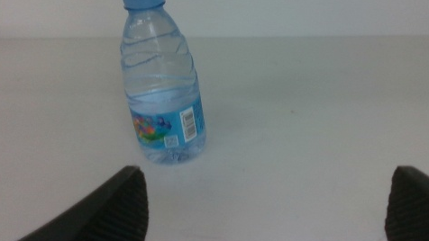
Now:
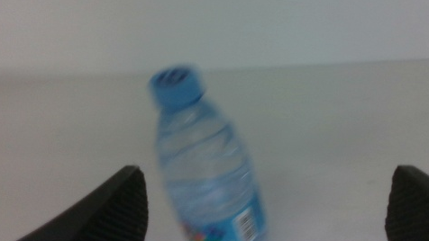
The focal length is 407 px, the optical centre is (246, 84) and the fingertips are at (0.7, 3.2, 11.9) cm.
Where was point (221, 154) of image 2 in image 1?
[175, 52]
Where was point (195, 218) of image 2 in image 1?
[146, 110]
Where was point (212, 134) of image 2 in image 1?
[167, 32]
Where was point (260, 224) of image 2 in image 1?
[200, 127]
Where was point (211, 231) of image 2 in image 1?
[160, 123]
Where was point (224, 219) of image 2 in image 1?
[171, 112]
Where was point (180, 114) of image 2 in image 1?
[144, 14]
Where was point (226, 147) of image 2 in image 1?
[179, 48]
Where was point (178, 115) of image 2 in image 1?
[143, 14]
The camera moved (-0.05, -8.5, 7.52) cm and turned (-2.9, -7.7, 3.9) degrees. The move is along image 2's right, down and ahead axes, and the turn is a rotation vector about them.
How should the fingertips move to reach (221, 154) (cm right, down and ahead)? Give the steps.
In image 1: (175, 52)
Lens distortion: small
With the camera's turn undone = (175, 52) rotated by (2.9, 7.7, -3.9) degrees = (227, 35)
Parallax in y = 35 - 154 = -119 px
Pixels from centre = 35 - 84 = -49 px
Depth = (focal length * move down - pixels from centre * move ahead) / parallax = (407 * (-8.5) - (-49) * 7.52) / (-119) = (-3459.5 - (-368.48)) / (-119) = -3091.02 / (-119) = 26.0 cm
Right of the camera = (x - centre x) * depth / focal length = (221 - 246) * 26.0 / 407 = -1.6 cm
Down from the camera = (y - centre y) * depth / focal length = (154 - 84) * 26.0 / 407 = 4.5 cm
From the fingertips = (right, down, depth) - fingertips = (-1.6, 4.5, 26.0) - (0.7, 3.2, 11.9) = (-2.3, 1.3, 14.1) cm
Between the fingers? no
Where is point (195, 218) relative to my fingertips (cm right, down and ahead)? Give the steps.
In image 1: (146, 110)
Lens distortion: small
With the camera's turn undone = (146, 110) rotated by (2.9, 7.7, -3.9) degrees = (204, 94)
Parallax in y = 94 - 218 = -124 px
Pixels from centre = 94 - 84 = 10 px
Depth = (focal length * move down - pixels from centre * move ahead) / parallax = (407 * (-8.5) - 10 * 7.52) / (-124) = (-3459.5 - 75.2) / (-124) = -3534.7 / (-124) = 28.5 cm
Right of the camera = (x - centre x) * depth / focal length = (195 - 246) * 28.5 / 407 = -3.6 cm
Down from the camera = (y - centre y) * depth / focal length = (218 - 84) * 28.5 / 407 = 9.4 cm
From the fingertips = (right, down, depth) - fingertips = (-3.6, 9.4, 28.5) - (0.7, 3.2, 11.9) = (-4.3, 6.2, 16.6) cm
Between the fingers? no
